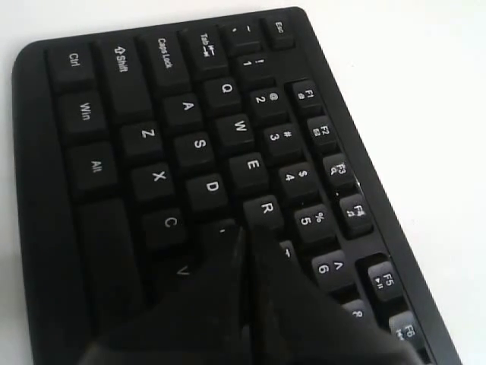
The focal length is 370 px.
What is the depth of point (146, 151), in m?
0.15
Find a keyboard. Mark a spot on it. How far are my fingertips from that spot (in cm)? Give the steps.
Where the fingertips would meet: pixel (247, 272), depth ≈ 12.0 cm
Keyboard: pixel (99, 122), depth ≈ 15.0 cm
Forward = object depth − fingertip depth = 15.0 − 12.0 = 3.0 cm
Right of the fingertips ≈ -5.9 cm
Down from the fingertips ≈ -5.2 cm
Distance = √(forward² + right² + down²) = √(3.0² + (-5.9)² + (-5.2)²) = 8.4 cm
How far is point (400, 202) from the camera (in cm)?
18.3
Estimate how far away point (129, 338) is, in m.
0.06
